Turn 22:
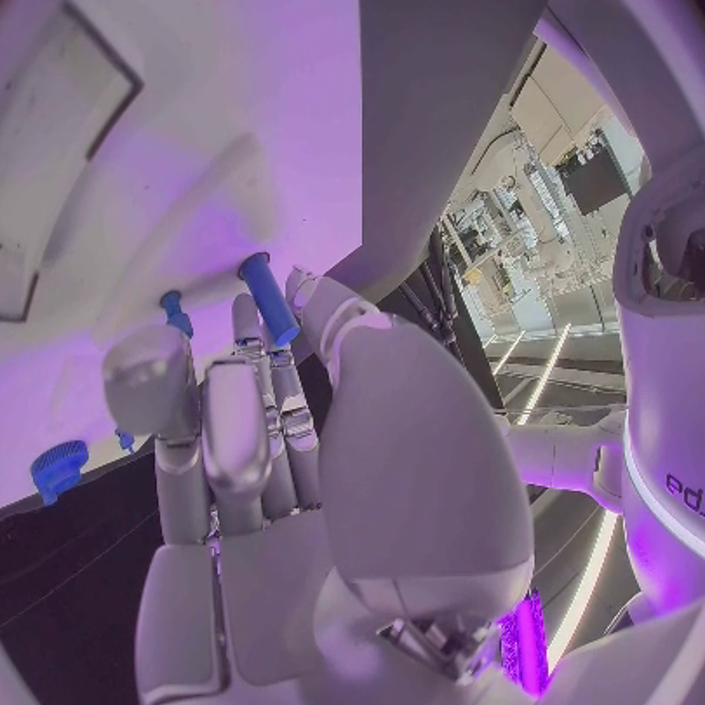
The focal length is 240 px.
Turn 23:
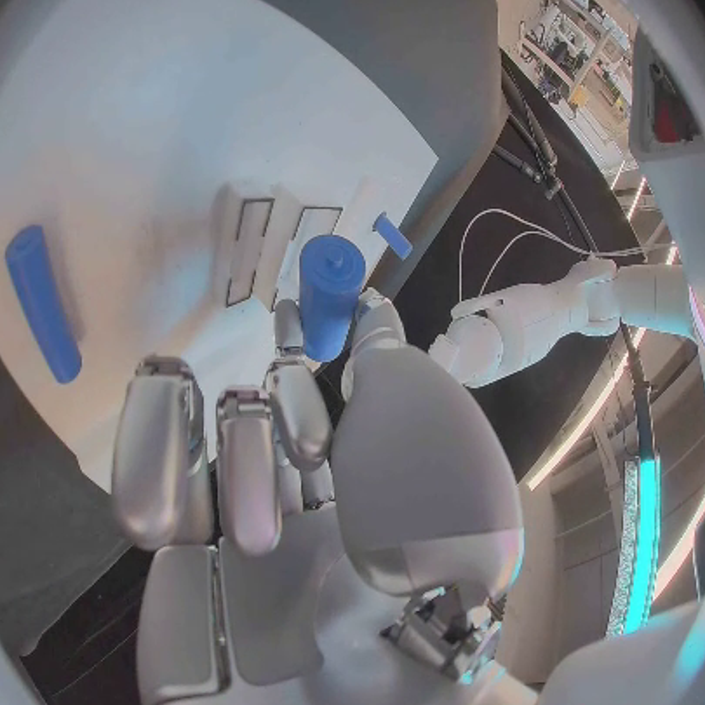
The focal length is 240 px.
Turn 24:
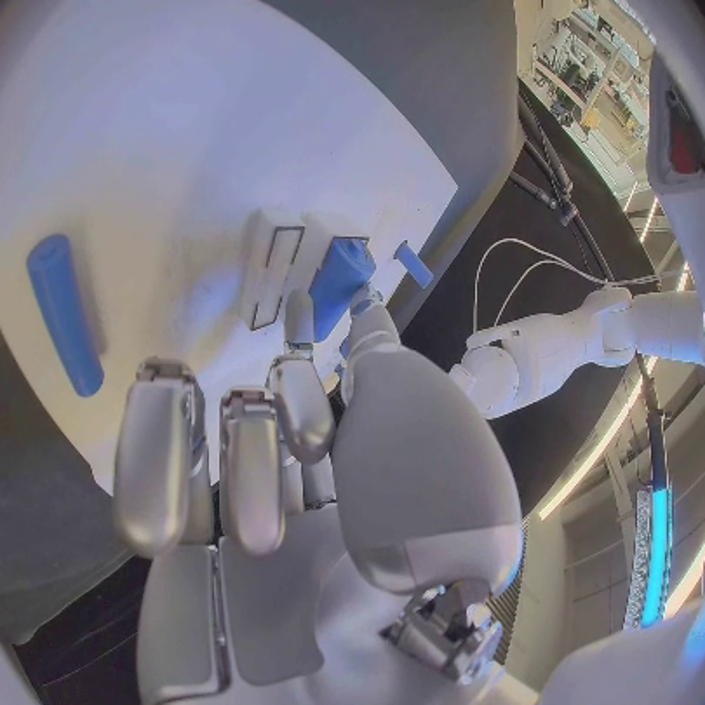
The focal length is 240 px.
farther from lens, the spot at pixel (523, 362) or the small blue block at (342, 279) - the spot at pixel (523, 362)
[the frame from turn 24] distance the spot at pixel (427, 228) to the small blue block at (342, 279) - 21cm
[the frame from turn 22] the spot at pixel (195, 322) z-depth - 13cm
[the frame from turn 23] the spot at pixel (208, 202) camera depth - 9cm
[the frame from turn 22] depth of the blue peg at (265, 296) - 12cm
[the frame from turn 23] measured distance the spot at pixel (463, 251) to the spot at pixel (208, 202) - 68cm
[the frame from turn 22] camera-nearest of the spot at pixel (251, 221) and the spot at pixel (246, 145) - the spot at pixel (246, 145)
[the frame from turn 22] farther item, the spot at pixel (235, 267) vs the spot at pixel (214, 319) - the spot at pixel (214, 319)
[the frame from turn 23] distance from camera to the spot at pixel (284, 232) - 12cm
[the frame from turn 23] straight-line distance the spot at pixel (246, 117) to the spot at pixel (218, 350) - 13cm
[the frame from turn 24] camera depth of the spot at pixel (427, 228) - 28cm
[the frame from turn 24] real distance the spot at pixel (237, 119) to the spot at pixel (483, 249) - 70cm
